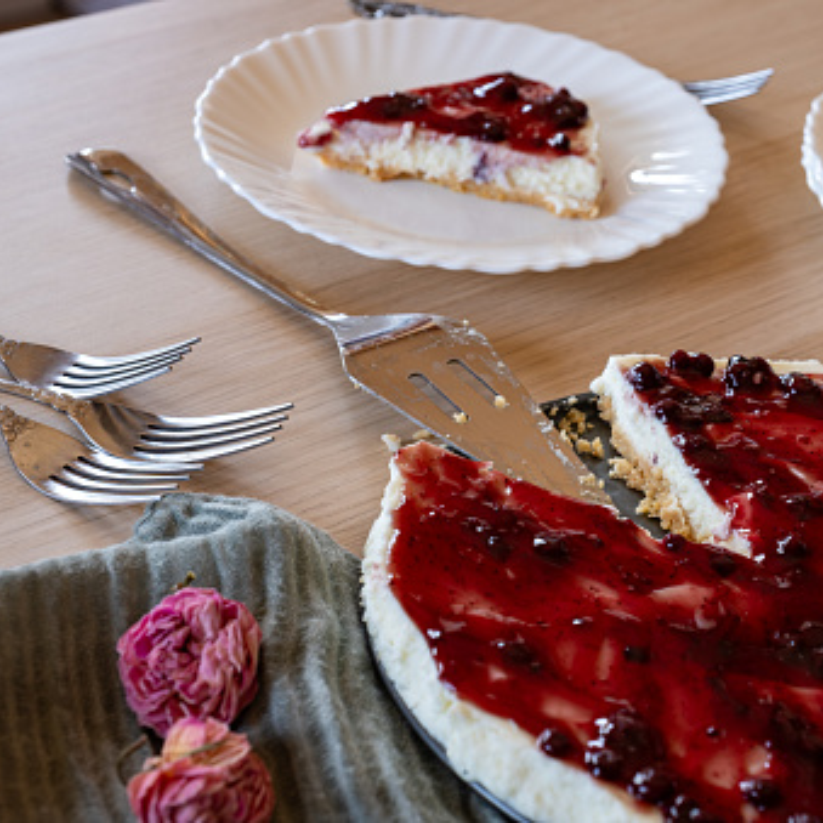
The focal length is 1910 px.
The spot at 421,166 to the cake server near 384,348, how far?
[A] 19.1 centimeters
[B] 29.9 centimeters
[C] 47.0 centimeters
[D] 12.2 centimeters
D
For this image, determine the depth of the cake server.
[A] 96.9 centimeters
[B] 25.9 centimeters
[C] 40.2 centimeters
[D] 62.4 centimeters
D
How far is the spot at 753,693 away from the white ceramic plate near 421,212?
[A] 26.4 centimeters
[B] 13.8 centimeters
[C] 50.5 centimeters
A
